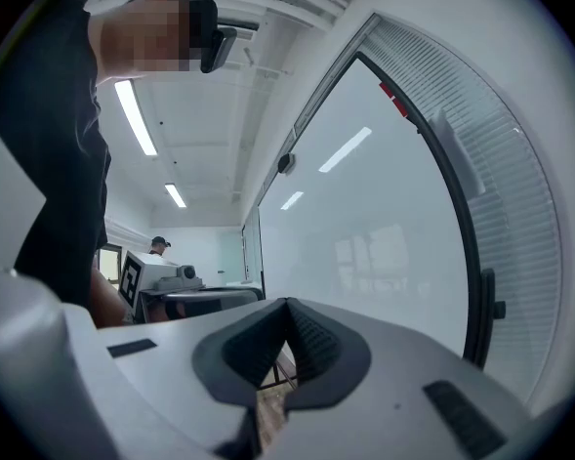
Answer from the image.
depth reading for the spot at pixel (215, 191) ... 13.9 ft.
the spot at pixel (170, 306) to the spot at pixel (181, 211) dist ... 17.9 ft.
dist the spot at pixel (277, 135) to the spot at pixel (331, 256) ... 5.6 ft.
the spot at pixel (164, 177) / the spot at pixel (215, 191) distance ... 5.1 ft.
